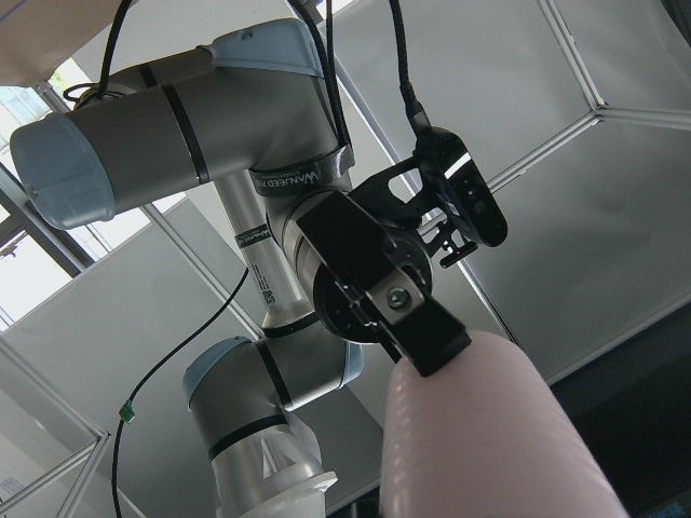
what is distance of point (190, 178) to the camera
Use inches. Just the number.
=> 14.8
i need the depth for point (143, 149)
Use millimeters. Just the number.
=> 350
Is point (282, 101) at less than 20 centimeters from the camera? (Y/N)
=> N
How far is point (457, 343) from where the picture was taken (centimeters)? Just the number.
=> 16.1
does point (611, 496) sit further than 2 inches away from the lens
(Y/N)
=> Y
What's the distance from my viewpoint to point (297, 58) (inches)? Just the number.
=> 14.9
